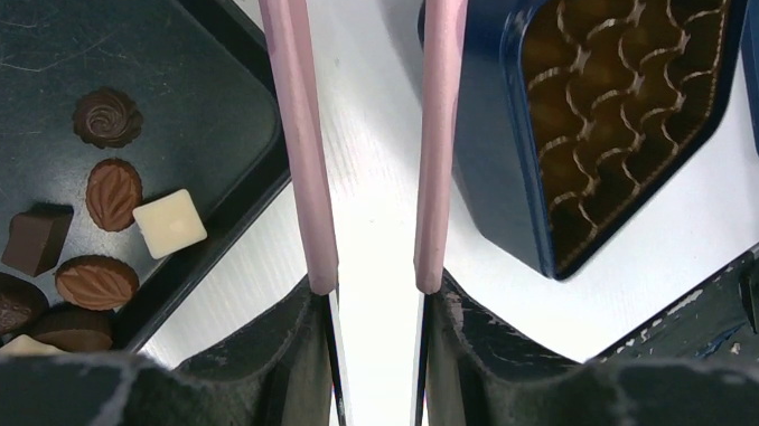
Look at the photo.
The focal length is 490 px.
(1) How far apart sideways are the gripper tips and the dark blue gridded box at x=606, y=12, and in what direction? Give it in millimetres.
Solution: 135 right
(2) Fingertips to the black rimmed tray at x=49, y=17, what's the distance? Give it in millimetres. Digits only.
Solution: 197
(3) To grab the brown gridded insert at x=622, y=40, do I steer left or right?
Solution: right
